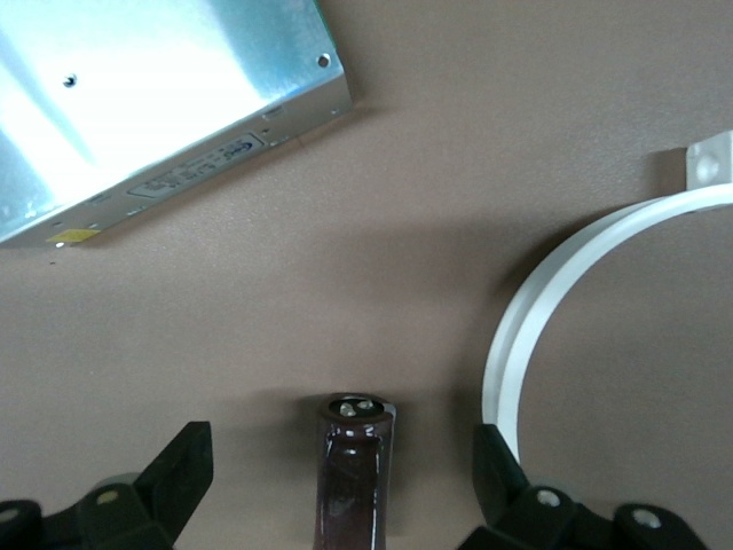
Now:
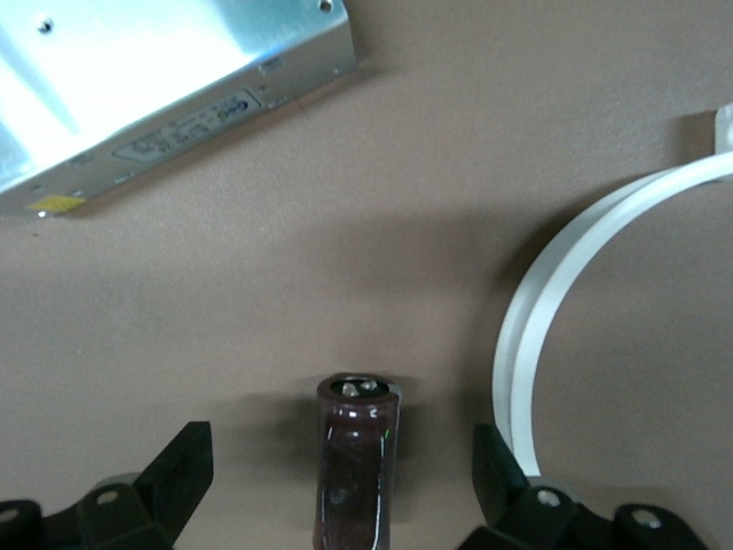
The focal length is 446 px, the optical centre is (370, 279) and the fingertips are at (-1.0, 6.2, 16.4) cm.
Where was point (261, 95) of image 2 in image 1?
[264, 136]
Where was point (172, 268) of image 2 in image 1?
[180, 294]
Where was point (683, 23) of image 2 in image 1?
[653, 68]
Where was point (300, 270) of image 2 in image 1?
[301, 297]
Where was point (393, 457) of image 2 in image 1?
[388, 470]
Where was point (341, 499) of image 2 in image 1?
[339, 511]
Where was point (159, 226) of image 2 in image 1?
[168, 254]
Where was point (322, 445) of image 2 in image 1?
[321, 460]
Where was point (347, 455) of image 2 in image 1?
[345, 472]
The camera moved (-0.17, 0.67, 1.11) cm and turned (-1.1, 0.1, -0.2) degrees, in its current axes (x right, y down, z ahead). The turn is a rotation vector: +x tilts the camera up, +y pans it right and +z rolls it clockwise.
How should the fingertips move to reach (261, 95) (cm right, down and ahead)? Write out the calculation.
In image 1: (264, 136)
Lens distortion: small
With the camera's turn undone = (264, 136) rotated by (1.1, -0.1, 0.2) degrees = (263, 126)
Shift in y = 126 - 95 = 31 px
Pixels from centre = 126 - 279 = -153 px
Depth = (focal length * move down - pixels from centre * move ahead) / shift = (446 * 0.67 - (-153) * 1.11) / 31 = (298.82 - (-169.83)) / 31 = 468.65 / 31 = 15.1 cm
Right of the camera = (x - centre x) * depth / focal length = (261 - 370) * 15.1 / 446 = -3.7 cm
Down from the camera = (y - centre y) * depth / focal length = (95 - 279) * 15.1 / 446 = -6.2 cm
From the fingertips = (right, down, depth) - fingertips = (-3.7, -6.2, 15.1) - (-1.0, 6.2, 16.4) = (-2.7, -12.4, -1.3) cm
Would the fingertips close on that exact spot? no
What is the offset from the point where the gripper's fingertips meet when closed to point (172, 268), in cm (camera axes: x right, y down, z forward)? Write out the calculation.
In image 1: (180, 294)
Lens distortion: small
With the camera's turn undone = (180, 294) rotated by (1.1, -0.1, 0.2) degrees = (179, 285)
Shift in y = 285 - 268 = 17 px
Pixels from centre = 285 - 279 = 6 px
Depth = (focal length * move down - pixels from centre * move ahead) / shift = (446 * 0.67 - 6 * 1.11) / 17 = (298.82 - 6.66) / 17 = 292.16 / 17 = 17.2 cm
Right of the camera = (x - centre x) * depth / focal length = (172 - 370) * 17.2 / 446 = -7.6 cm
Down from the camera = (y - centre y) * depth / focal length = (268 - 279) * 17.2 / 446 = -0.4 cm
From the fingertips = (right, down, depth) - fingertips = (-7.6, -0.4, 17.2) - (-1.0, 6.2, 16.4) = (-6.6, -6.6, 0.8) cm
Would the fingertips close on that exact spot? no
